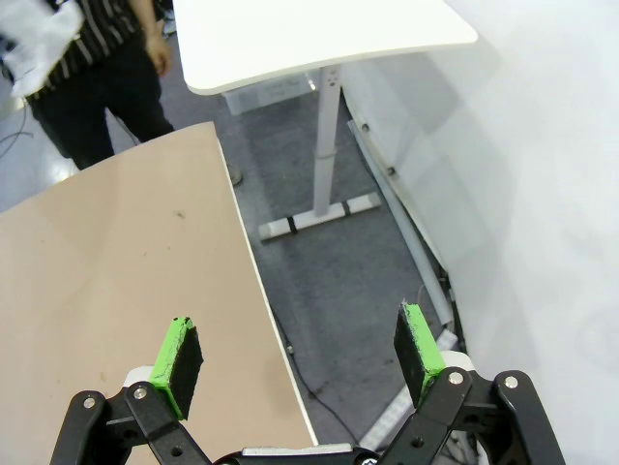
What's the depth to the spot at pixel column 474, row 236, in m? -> 1.06
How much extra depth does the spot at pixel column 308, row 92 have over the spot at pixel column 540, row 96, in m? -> 1.10
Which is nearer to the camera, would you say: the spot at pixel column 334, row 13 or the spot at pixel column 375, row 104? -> spot at pixel column 334, row 13
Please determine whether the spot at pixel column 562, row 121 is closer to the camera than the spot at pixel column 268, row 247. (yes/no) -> yes
